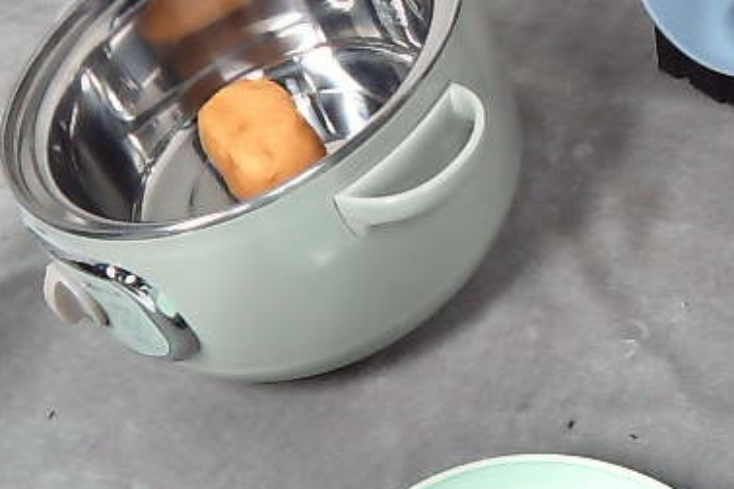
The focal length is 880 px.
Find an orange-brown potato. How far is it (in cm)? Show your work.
Position in the image: (259, 140)
Opposite edges: (214, 162), (293, 109)
Size in the image = √((293 - 214)² + (162 - 109)²) = 95 px
Physical size ≈ 4.8 cm
Depth = focal length × physical size / size in the image = 880 × 4.8 / 95 = 44.5 cm
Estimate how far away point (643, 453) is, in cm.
37.9
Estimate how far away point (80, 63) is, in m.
0.472
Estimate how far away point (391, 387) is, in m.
0.441
